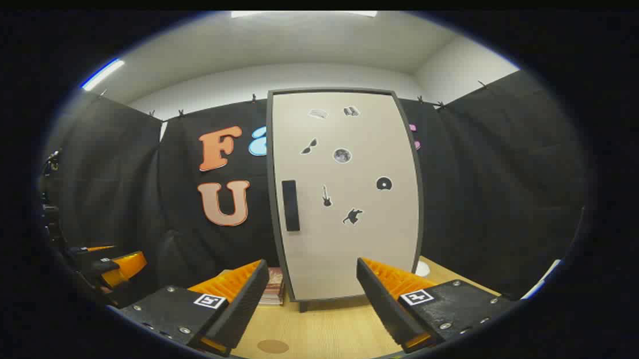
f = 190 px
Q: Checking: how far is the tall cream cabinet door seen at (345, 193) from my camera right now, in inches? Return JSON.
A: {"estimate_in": 18.1}
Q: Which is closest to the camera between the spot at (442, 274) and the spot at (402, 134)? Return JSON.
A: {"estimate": "spot at (402, 134)"}
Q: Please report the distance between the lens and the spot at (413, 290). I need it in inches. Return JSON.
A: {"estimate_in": 3.1}
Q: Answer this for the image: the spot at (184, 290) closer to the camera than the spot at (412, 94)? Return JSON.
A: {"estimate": true}
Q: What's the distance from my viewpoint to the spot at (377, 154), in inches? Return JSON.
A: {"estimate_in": 18.7}
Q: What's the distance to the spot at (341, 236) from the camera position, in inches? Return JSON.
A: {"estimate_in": 17.8}
